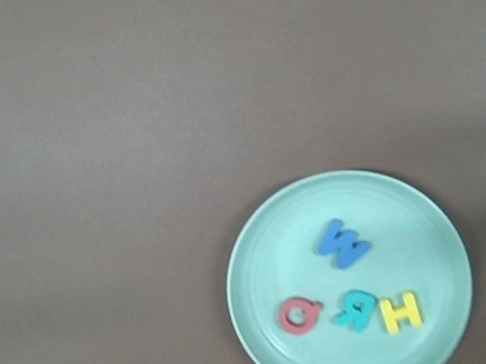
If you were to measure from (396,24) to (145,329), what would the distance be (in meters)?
0.34

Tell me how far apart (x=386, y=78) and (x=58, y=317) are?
1.178 ft

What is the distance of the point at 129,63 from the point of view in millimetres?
464

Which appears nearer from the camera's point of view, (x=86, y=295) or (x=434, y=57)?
(x=434, y=57)

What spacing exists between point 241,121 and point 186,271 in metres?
0.14

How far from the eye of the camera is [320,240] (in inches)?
17.81

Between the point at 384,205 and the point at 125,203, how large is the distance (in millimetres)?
223

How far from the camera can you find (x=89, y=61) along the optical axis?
469 millimetres

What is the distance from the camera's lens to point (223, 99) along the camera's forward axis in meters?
0.46

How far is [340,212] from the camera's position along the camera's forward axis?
1.470 feet

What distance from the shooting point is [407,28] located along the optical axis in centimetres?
43.2

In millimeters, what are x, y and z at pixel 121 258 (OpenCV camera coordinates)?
(-108, 68, 481)

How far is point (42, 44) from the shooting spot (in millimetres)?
473

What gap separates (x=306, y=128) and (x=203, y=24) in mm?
121

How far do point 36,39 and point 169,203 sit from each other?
0.18m

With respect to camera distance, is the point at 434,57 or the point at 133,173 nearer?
the point at 434,57

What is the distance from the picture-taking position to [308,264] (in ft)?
1.50

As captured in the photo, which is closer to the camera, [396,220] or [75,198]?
[396,220]

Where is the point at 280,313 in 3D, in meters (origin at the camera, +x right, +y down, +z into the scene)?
(0.033, 0.114, 0.458)

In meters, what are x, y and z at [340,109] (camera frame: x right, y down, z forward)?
(0.080, -0.059, 0.445)

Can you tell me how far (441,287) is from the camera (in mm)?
437
